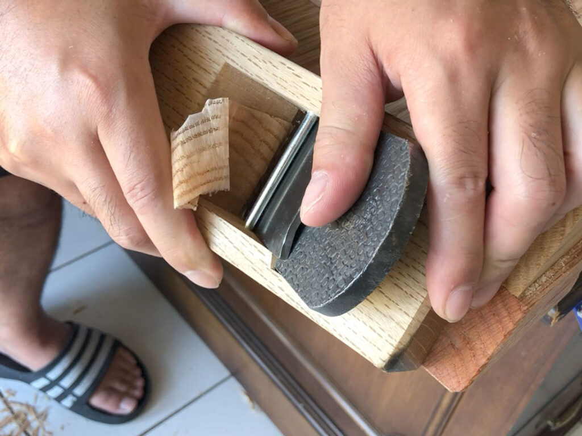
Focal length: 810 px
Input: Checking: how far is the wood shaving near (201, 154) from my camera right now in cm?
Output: About 29.2 centimeters
